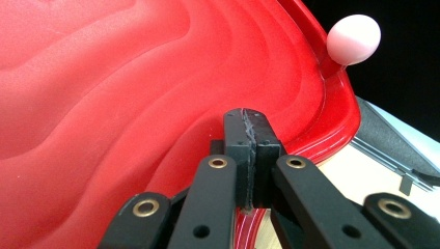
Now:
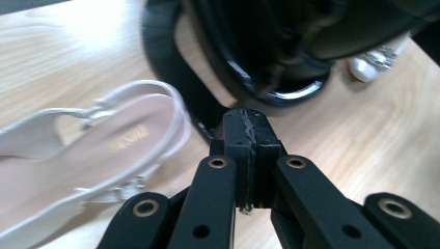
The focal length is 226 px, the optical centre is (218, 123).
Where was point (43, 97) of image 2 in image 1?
out of view
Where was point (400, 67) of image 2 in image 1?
hidden
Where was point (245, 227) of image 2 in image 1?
out of view
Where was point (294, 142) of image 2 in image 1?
out of view
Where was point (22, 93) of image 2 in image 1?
out of view
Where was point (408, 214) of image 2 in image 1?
on the gripper
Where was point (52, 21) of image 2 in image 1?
out of view
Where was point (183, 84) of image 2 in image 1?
out of view
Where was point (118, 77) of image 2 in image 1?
out of view
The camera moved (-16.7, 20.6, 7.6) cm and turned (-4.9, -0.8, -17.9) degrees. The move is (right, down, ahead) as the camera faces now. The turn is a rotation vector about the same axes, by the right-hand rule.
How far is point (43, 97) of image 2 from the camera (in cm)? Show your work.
Match in image 1: out of view, so can't triangulate
Estimated depth ≈ 21.2 cm
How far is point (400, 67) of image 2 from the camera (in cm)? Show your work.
Match in image 1: hidden, so can't triangulate
Estimated depth ≈ 41.5 cm
